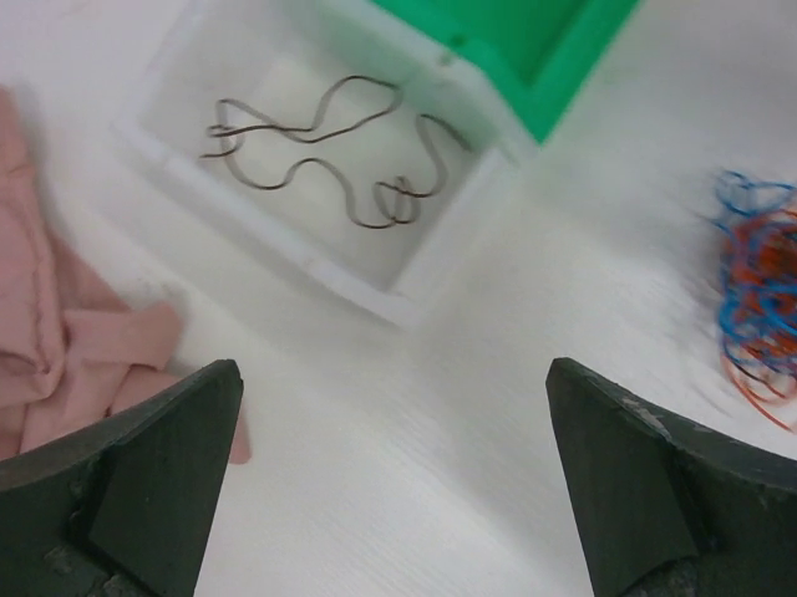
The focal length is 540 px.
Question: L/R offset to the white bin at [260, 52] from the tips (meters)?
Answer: left by 0.079 m

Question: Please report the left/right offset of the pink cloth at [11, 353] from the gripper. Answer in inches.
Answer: left by 8.8 in

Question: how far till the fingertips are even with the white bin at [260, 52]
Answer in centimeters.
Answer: ~23.5 cm

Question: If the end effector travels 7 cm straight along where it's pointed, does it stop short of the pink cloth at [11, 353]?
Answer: yes

